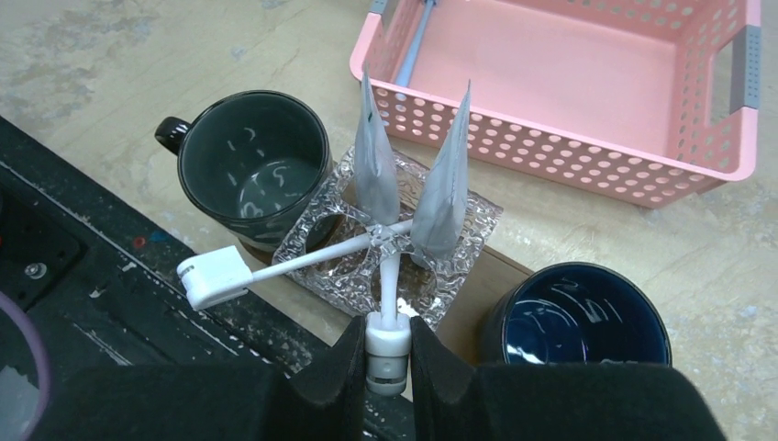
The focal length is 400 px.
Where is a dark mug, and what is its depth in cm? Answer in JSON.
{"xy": [252, 147], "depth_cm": 29.3}
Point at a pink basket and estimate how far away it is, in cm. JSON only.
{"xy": [587, 69], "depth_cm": 39.5}
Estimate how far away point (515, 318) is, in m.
0.288
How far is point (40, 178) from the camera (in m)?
0.360
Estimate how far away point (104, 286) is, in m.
0.324
